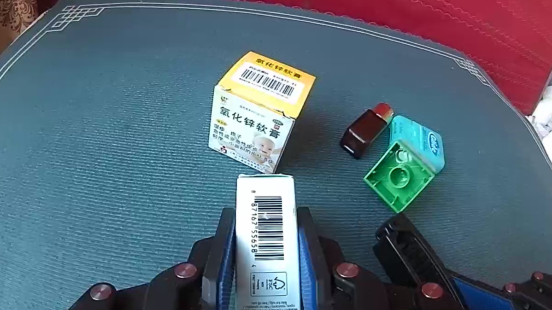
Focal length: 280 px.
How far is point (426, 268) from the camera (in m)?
0.123
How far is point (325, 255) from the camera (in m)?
0.087
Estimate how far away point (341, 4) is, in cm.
45.4
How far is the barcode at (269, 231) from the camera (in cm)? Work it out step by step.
Actual size ≈ 2.5 cm
Opposite edges: (269, 195), (269, 260)
Apparent size = 260 − 195 = 65 px
Distance = focal length × actual size ÷ apparent size = 280 × 2.5 ÷ 65 = 10.8 cm
